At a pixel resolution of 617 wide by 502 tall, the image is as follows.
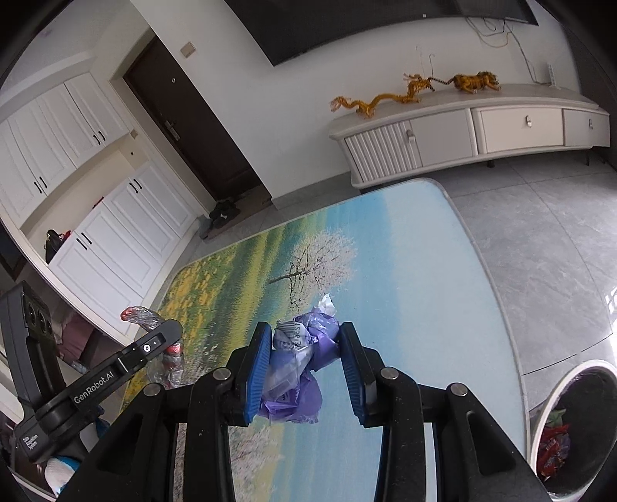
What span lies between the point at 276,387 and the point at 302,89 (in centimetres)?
128.1

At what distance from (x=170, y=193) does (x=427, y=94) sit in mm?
2272

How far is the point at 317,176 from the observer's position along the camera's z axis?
4.454ft

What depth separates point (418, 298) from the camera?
0.198m

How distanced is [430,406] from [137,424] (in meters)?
0.095

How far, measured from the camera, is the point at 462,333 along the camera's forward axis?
0.510ft

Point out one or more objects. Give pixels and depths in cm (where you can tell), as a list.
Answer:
- printed landscape cover (417, 247): 23.5 cm
- white-rimmed trash bin (582, 424)
- white TV cabinet (482, 128): 66.1 cm
- crumpled purple plastic wrapper (299, 363): 10.4 cm

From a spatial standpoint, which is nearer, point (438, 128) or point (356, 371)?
point (356, 371)

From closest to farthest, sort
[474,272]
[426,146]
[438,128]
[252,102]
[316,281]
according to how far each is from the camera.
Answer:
1. [474,272]
2. [316,281]
3. [438,128]
4. [426,146]
5. [252,102]

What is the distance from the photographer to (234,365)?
0.273ft

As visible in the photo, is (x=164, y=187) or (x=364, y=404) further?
(x=164, y=187)

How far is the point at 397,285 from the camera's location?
0.718 feet

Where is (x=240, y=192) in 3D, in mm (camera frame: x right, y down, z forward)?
(-652, -778, 2260)

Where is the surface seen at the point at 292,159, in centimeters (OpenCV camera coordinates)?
(-7.3, -64.6, 130.1)

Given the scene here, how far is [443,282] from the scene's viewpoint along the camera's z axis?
0.637 ft

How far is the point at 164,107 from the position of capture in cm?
159.8

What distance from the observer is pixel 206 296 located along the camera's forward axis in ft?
1.263

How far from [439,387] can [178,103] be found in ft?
8.187
